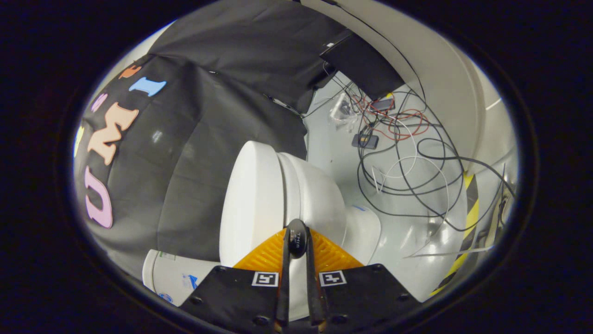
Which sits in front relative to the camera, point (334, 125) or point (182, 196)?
Point (182, 196).
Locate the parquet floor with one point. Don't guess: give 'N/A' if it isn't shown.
N/A
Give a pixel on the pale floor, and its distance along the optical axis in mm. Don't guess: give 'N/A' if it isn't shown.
(417, 232), 287 mm
